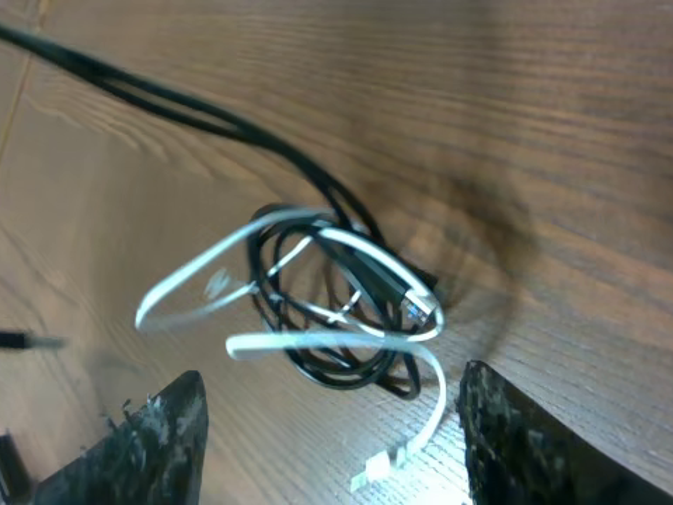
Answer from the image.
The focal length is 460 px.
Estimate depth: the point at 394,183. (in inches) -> Roughly 10.6 in.
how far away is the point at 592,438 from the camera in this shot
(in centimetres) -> Roughly 19.1 cm.
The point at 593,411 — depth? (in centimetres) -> Roughly 19.2 cm.
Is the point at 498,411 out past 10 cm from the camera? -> No.
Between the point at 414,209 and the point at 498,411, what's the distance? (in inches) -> Roughly 7.5 in.
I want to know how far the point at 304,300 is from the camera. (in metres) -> Roughly 0.294 m.
